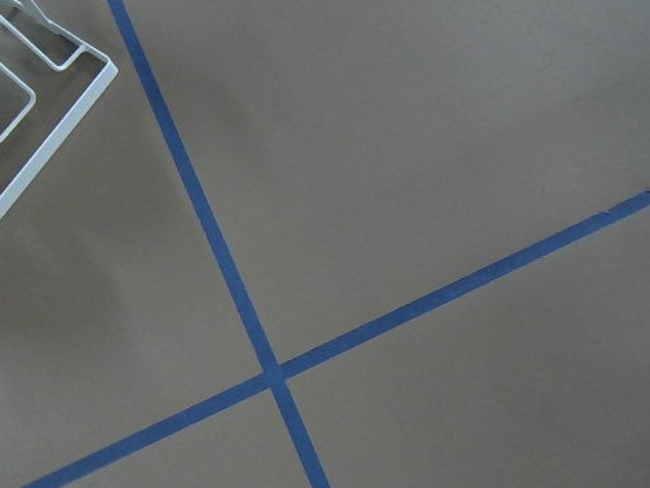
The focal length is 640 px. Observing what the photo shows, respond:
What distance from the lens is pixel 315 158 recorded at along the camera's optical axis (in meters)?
0.425

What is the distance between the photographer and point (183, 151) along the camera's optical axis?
1.421ft

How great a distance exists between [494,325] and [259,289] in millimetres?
148

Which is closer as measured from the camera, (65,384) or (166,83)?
(65,384)

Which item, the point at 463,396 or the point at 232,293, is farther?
the point at 232,293

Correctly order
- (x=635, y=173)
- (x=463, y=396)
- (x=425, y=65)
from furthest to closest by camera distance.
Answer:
(x=425, y=65), (x=635, y=173), (x=463, y=396)

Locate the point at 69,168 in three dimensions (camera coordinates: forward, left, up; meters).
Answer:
(0.436, 0.170, 0.050)

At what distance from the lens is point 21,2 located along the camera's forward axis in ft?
1.488

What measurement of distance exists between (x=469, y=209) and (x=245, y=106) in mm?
166

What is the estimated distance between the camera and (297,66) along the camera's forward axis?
0.443 metres

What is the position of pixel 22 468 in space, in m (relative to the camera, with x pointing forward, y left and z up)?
(0.390, 0.180, -0.134)

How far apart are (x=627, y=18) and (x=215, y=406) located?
14.90 inches

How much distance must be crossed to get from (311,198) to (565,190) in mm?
165

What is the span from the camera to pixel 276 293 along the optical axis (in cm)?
40.4

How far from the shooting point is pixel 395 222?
41.0cm

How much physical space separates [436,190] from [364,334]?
10.5cm

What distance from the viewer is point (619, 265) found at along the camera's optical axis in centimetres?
39.2

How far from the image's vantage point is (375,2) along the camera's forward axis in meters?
0.451

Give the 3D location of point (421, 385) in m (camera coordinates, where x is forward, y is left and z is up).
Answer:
(0.383, -0.058, -0.086)

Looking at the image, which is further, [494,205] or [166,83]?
[166,83]

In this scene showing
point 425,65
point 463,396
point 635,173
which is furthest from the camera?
point 425,65

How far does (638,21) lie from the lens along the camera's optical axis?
432mm

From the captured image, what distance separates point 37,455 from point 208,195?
0.187 metres
